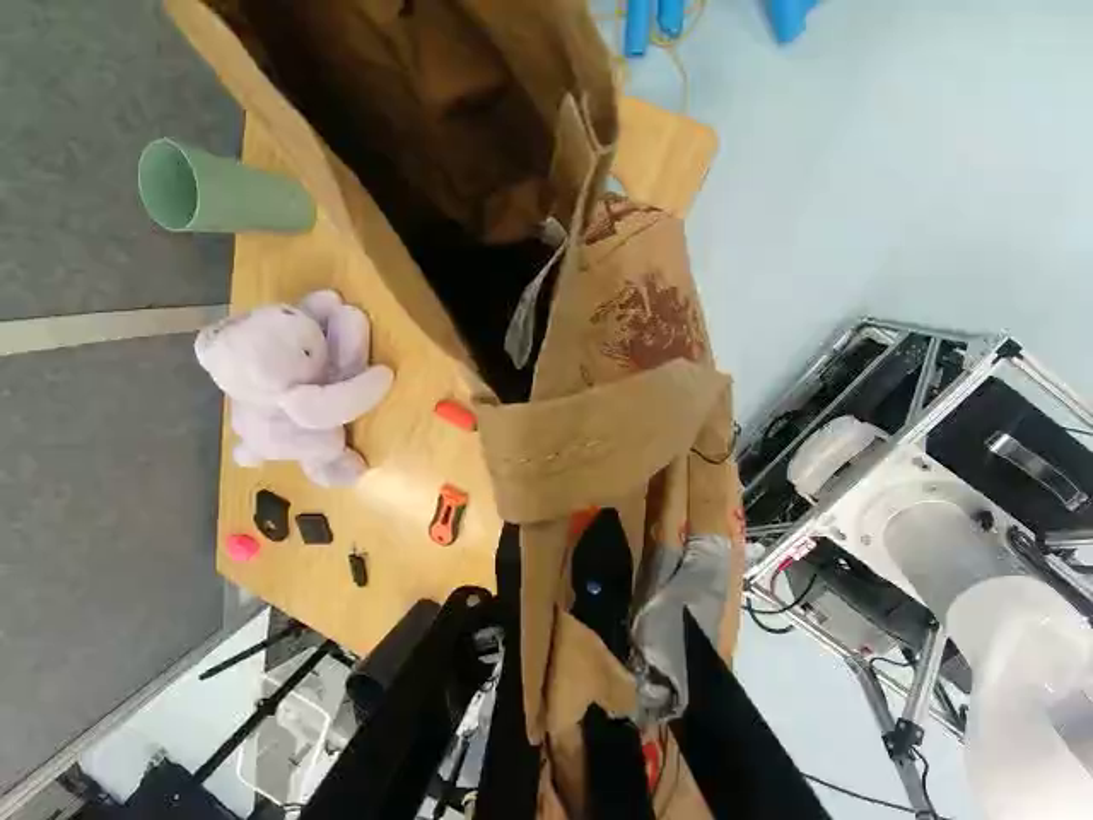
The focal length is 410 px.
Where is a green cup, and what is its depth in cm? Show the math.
Pixel: (173, 171)
Endpoints: (214, 231), (236, 161)
Size in the image = sqrt((236 - 214)**2 + (231 - 161)**2) = 73 px
Physical size ~ 8.3 cm
Distance = focal length * physical size / size in the image = 410 * 8.3 / 73 = 46.6 cm
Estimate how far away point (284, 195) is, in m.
0.513
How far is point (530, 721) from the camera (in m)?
0.091
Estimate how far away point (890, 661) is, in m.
0.803
